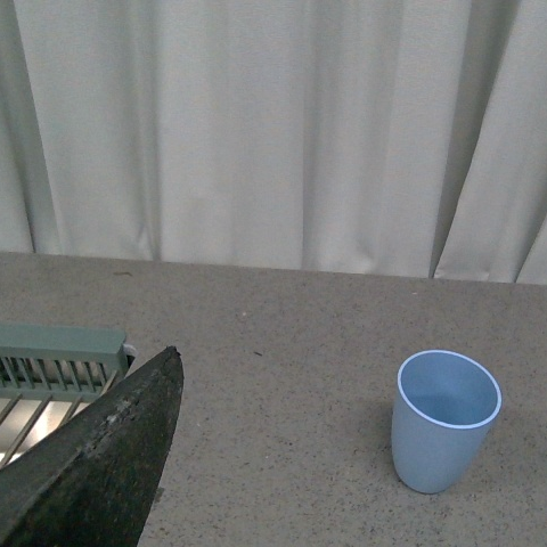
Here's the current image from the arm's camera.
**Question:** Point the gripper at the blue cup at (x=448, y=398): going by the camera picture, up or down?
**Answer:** down

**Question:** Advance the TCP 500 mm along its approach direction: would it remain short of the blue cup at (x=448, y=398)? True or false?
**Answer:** false

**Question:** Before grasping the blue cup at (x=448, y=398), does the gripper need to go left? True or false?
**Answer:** false

